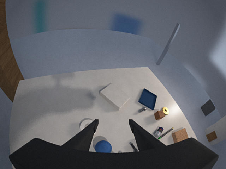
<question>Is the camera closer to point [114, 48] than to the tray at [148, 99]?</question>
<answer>no</answer>
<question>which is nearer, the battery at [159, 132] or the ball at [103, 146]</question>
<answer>the ball</answer>
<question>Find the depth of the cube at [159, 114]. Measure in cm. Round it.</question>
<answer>38 cm</answer>
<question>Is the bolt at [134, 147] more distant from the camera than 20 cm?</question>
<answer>yes</answer>
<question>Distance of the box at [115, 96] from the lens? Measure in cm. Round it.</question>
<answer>42 cm</answer>
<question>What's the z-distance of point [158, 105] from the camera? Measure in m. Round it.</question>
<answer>0.47 m</answer>
